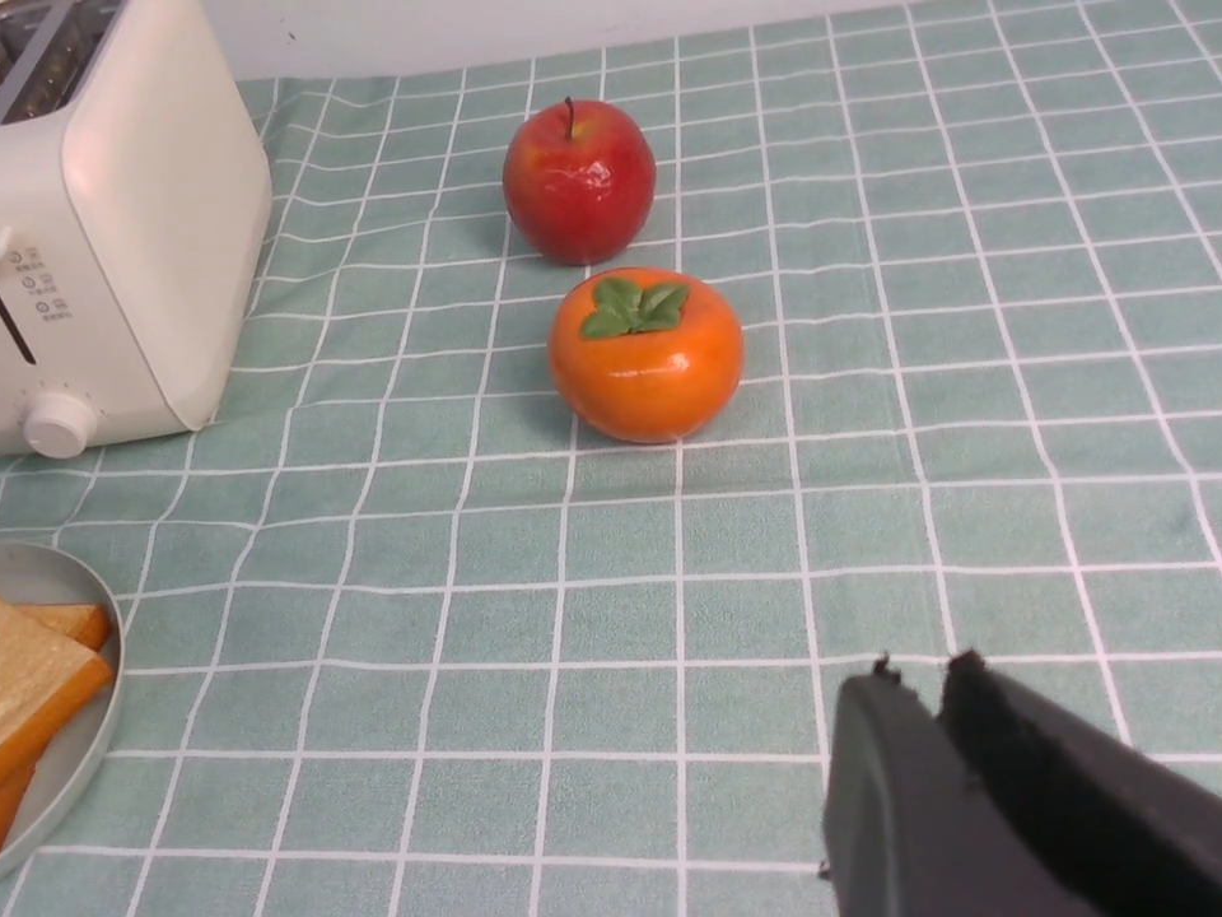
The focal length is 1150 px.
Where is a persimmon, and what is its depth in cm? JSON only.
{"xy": [643, 348], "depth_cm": 47.9}
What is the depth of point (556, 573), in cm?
47.7
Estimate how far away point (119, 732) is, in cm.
46.6
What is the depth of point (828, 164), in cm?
64.0
